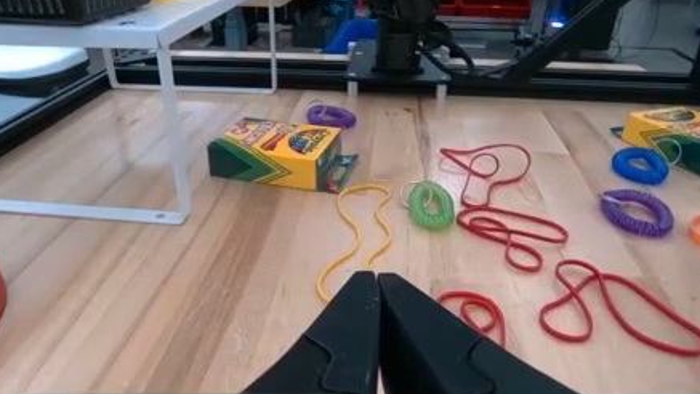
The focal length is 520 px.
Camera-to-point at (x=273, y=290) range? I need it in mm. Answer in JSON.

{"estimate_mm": 308}

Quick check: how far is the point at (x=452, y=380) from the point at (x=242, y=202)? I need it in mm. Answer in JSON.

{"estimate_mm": 351}

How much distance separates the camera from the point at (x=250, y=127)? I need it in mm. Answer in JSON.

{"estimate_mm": 463}

